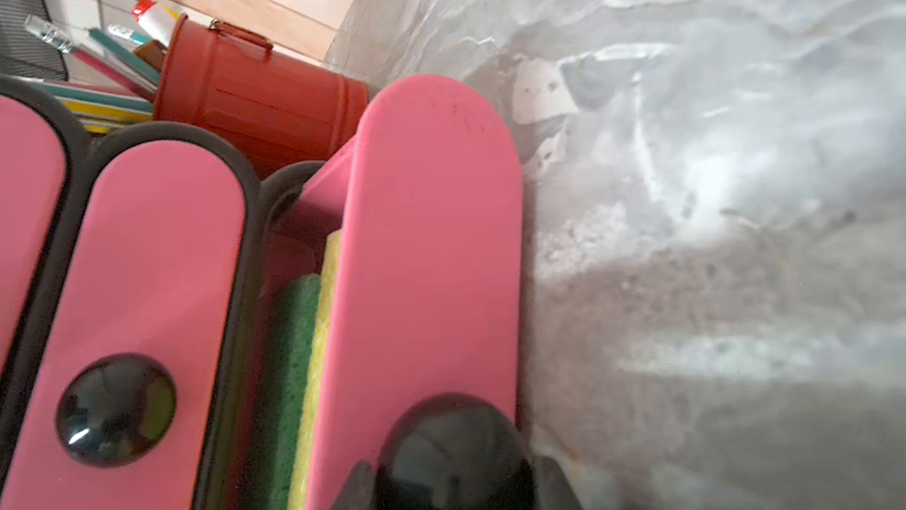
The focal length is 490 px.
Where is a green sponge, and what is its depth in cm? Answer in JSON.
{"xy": [279, 393], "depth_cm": 18.6}
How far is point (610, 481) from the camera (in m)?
0.101
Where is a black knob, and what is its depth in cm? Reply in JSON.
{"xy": [454, 484], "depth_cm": 8.2}
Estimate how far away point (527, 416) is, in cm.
12.7
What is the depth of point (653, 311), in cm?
9.9
